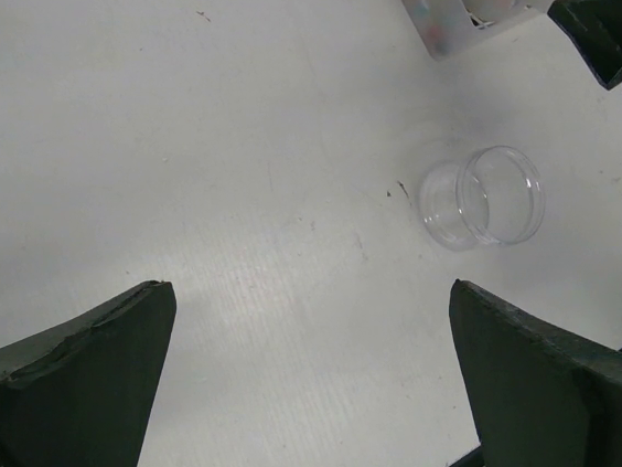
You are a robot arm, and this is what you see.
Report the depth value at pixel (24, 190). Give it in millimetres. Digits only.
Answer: 308
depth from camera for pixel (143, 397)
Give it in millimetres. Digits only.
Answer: 125
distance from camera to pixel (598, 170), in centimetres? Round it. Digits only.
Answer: 53
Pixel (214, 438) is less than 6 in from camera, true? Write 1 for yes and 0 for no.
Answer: 0
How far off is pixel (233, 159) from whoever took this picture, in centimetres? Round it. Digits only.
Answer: 37
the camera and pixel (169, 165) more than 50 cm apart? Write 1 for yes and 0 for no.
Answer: 0
